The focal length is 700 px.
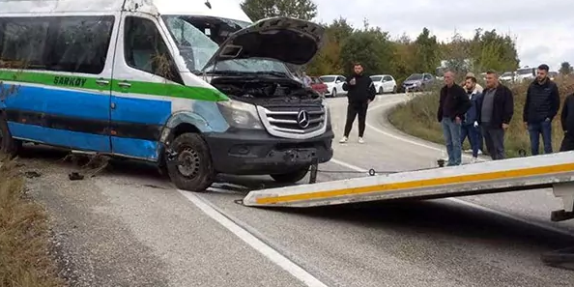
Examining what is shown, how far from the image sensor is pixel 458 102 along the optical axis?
1116 cm

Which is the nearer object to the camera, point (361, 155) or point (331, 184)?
point (331, 184)

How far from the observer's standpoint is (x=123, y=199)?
760cm

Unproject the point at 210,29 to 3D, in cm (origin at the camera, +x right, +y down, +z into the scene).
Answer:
(-95, -141, 864)

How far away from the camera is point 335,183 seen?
6.94 m

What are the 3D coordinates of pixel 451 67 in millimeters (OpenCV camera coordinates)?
(5609, -2602, 23715)

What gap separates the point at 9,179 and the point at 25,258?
3713 millimetres

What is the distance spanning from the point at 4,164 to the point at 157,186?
8.26 ft

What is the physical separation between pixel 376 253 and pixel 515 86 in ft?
85.6

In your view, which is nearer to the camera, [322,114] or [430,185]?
[430,185]

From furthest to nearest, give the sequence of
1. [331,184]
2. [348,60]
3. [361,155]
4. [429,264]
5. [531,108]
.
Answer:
[348,60]
[361,155]
[531,108]
[331,184]
[429,264]

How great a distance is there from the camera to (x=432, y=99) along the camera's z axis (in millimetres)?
24464

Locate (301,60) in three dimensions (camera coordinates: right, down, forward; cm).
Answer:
(18, -108, 903)

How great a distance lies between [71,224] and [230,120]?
210 cm

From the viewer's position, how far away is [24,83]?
9.88 m

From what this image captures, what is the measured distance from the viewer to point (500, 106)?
11.2 m

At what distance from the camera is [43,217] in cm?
655

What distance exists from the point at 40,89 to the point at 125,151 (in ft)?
6.19

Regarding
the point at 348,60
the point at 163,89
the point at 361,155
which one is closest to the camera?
the point at 163,89

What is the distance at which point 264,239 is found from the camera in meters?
6.05

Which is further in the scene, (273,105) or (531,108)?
(531,108)

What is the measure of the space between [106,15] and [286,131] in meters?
2.92

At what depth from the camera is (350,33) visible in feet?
213
